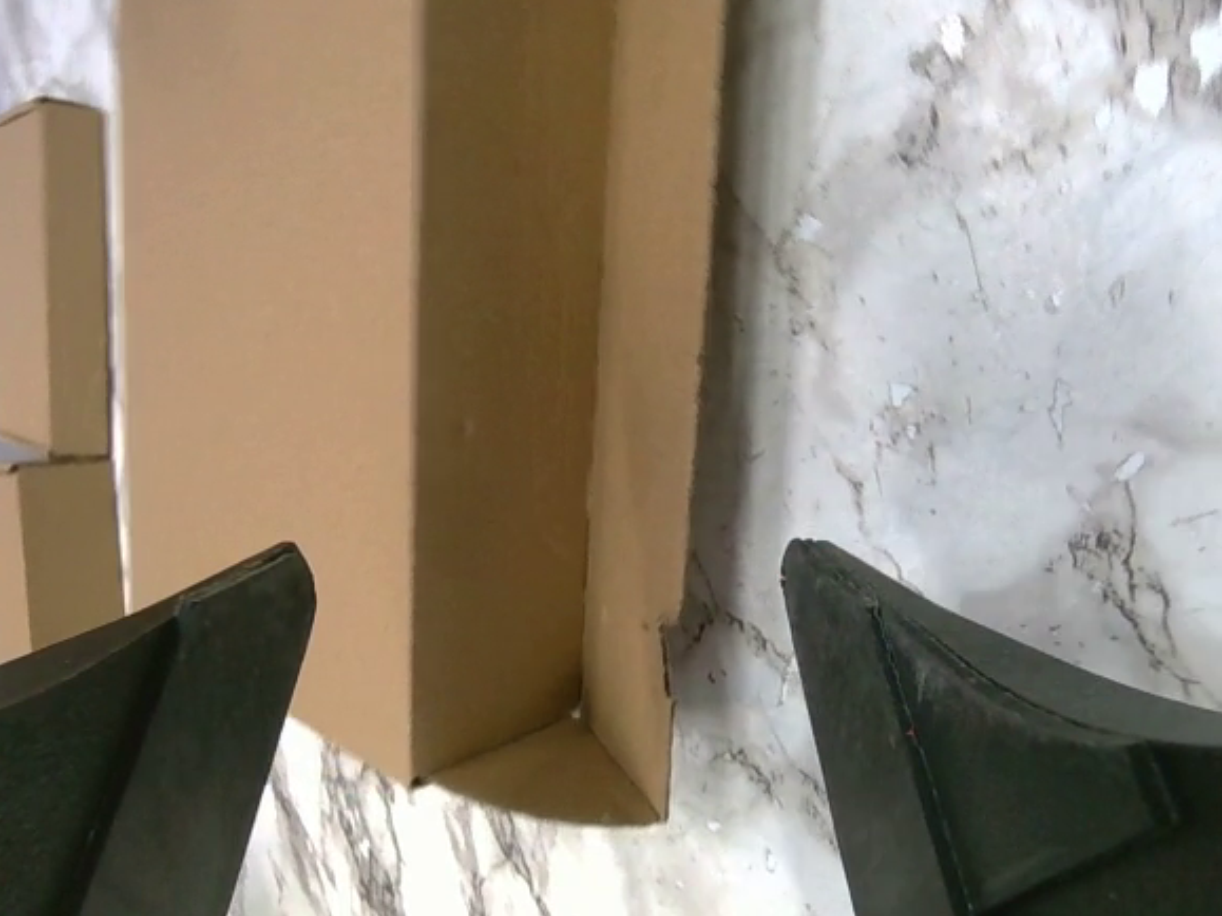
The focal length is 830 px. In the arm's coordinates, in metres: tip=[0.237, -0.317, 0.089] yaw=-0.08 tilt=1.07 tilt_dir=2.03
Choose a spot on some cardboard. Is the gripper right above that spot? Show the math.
Cardboard: pixel (423, 163)
Going straight down, the gripper lands at: (760, 528)
Error right in the picture ≈ -0.046 m
Error up in the picture ≈ 0.083 m
Picture right, in the arm's axes = (cos(yaw), sin(yaw)) = (cos(-0.08), sin(-0.08)) = (0.997, -0.080)
Picture up, in the arm's axes = (-sin(yaw), cos(yaw)) = (0.080, 0.997)
Move = error right × picture right + error up × picture up = -0.046 × (0.997, -0.080) + 0.083 × (0.080, 0.997) = (-0.039, 0.086) m
Goal = tip + move = (0.237, -0.317) + (-0.039, 0.086) = (0.198, -0.231) m
Length of the move = √((-0.039)² + 0.086²) = 0.094 m
Lined up (within 0.02 m)? 0.094 ≥ 0.02, so no
